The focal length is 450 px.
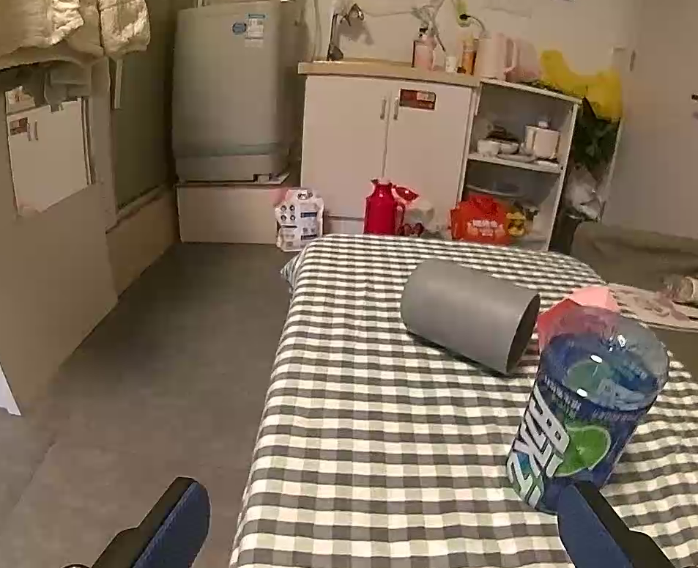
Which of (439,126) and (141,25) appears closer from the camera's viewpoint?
(141,25)

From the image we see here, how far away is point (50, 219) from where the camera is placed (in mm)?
1062

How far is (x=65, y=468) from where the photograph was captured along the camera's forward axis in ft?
2.62

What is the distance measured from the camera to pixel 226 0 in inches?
74.35

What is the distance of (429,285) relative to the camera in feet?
1.18

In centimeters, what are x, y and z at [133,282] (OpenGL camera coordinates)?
(-84.1, 3.1, -162.4)

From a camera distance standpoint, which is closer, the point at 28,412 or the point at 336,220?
the point at 28,412

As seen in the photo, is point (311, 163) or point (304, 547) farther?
point (311, 163)

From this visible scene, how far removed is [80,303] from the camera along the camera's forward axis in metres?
1.23

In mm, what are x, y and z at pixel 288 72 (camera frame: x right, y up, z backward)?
(-277, 943, -1828)

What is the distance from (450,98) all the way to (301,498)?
1860 mm

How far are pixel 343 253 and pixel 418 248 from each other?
0.342 ft

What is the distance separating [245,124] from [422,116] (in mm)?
740

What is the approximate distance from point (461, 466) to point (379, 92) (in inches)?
70.98

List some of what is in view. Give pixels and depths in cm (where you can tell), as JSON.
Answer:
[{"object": "clear blue cup", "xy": [587, 414]}, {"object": "grey cup", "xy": [469, 314], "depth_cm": 33.5}, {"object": "checked table", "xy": [400, 517], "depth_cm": 22.3}]

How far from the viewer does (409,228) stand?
1.75m

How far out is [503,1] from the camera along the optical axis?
1884mm

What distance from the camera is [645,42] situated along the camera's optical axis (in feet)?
5.28
